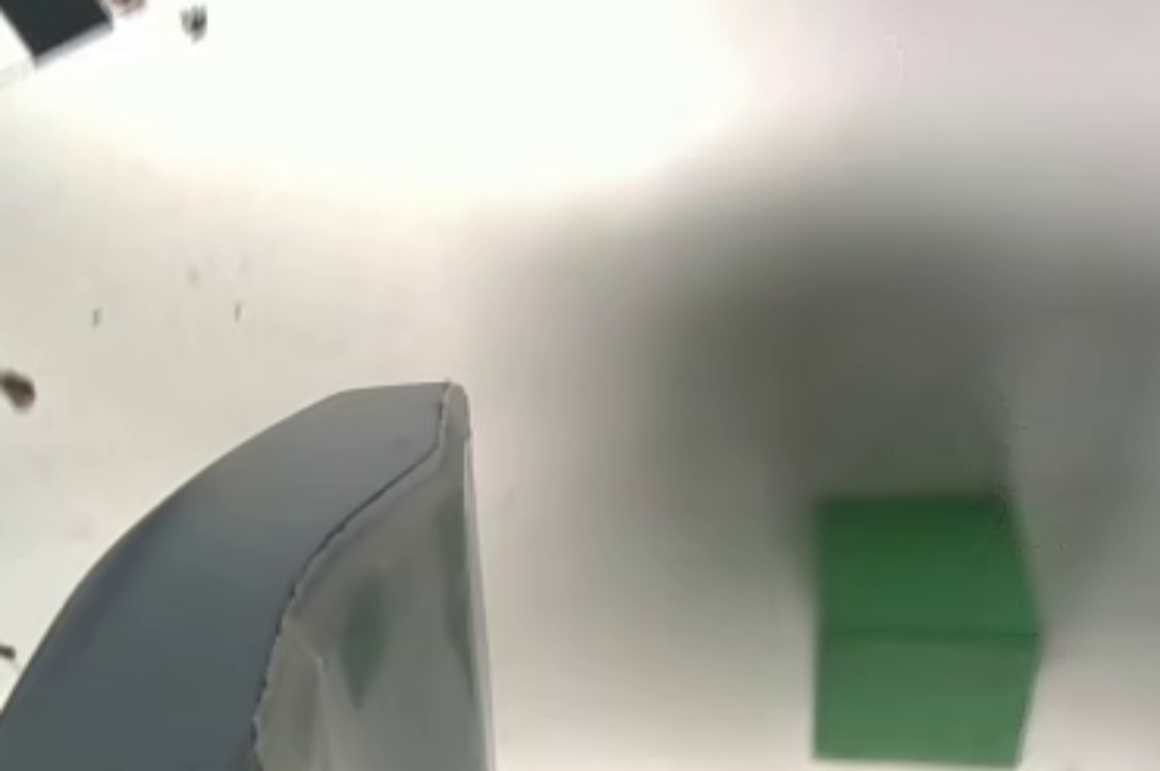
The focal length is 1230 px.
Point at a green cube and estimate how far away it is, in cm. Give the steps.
Location: (923, 628)
Edge pixels: (926, 493), (926, 763)
Span in pixels = 763 − 493 = 270 px
Actual span ≈ 5.5 cm
Depth = focal length × actual span / span in pixels = 1230 × 5.5 / 270 = 25.1 cm
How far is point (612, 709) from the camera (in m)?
0.315
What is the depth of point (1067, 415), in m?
0.234
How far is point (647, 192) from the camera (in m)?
0.224
